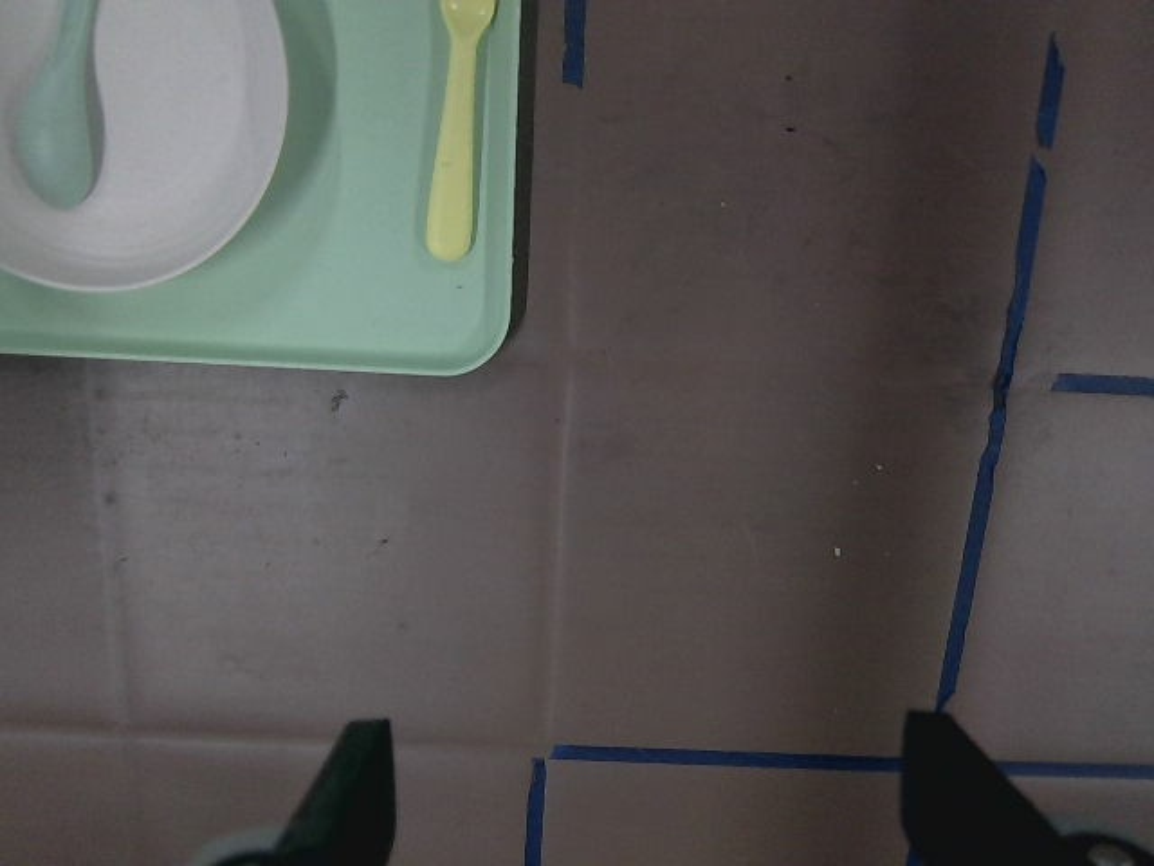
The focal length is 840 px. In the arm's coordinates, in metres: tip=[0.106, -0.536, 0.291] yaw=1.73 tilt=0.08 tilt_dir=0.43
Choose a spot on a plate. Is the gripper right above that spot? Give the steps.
Plate: pixel (190, 73)
Spot straight below the gripper: (596, 448)
Gap right in the picture: about -0.188 m
Gap up in the picture: about 0.189 m
Picture right, in the arm's axes = (cos(yaw), sin(yaw)) = (cos(1.73), sin(1.73)) = (-0.159, 0.987)
Picture up, in the arm's axes = (-sin(yaw), cos(yaw)) = (-0.987, -0.159)
Move = gap right * picture right + gap up * picture up = -0.188 * (-0.159, 0.987) + 0.189 * (-0.987, -0.159) = (-0.157, -0.216) m
New position = tip + move = (0.106, -0.536) + (-0.157, -0.216) = (-0.051, -0.752) m
Distance to move = sqrt((-0.157)^2 + (-0.216)^2) = 0.267 m
Lined up (within 0.02 m)? 0.267 >= 0.02, so no
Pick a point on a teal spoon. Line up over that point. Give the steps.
Teal spoon: pixel (58, 127)
Spot straight below the gripper: (596, 448)
Gap right in the picture: about -0.255 m
Gap up in the picture: about 0.167 m
Picture right, in the arm's axes = (cos(yaw), sin(yaw)) = (cos(1.73), sin(1.73)) = (-0.159, 0.987)
Picture up, in the arm's axes = (-sin(yaw), cos(yaw)) = (-0.987, -0.159)
Move = gap right * picture right + gap up * picture up = -0.255 * (-0.159, 0.987) + 0.167 * (-0.987, -0.159) = (-0.124, -0.278) m
New position = tip + move = (0.106, -0.536) + (-0.124, -0.278) = (-0.018, -0.814) m
Distance to move = sqrt((-0.124)^2 + (-0.278)^2) = 0.304 m
Lined up already (within 0.02 m)? 0.304 >= 0.02, so no
